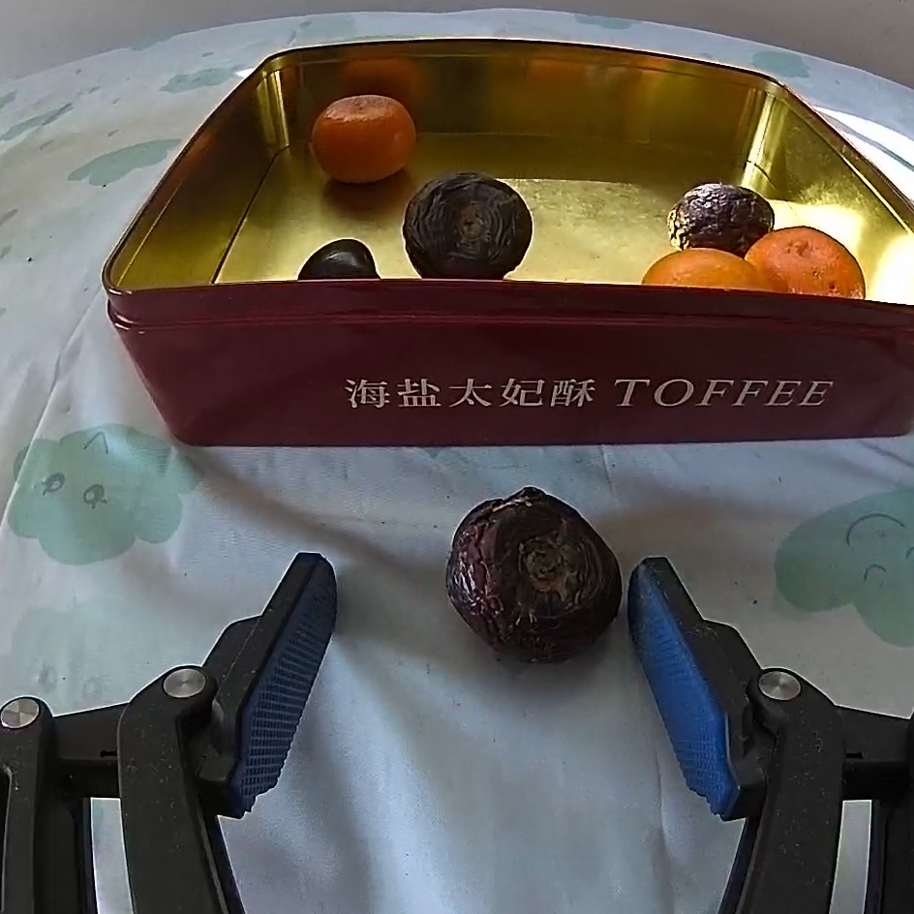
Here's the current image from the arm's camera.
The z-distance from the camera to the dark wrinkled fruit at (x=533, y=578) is 10.5 centimetres.
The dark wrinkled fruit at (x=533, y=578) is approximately 3.4 centimetres in width.
